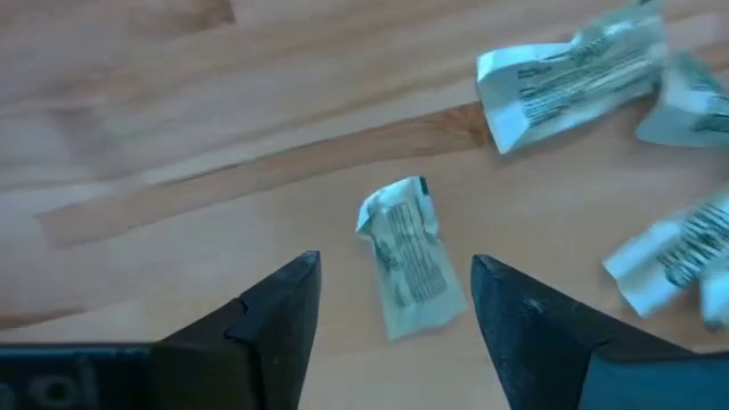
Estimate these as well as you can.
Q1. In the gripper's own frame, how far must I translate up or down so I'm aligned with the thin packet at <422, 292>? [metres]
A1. 0.026 down

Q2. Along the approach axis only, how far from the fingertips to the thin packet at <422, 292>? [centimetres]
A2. 3.0

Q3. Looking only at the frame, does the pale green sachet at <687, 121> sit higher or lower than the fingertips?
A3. higher

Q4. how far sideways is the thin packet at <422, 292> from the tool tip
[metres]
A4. 0.012 right

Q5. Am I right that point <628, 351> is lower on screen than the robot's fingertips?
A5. yes

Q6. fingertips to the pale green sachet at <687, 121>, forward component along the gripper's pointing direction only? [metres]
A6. 0.025

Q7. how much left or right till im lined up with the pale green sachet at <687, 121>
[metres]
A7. 0.094 right

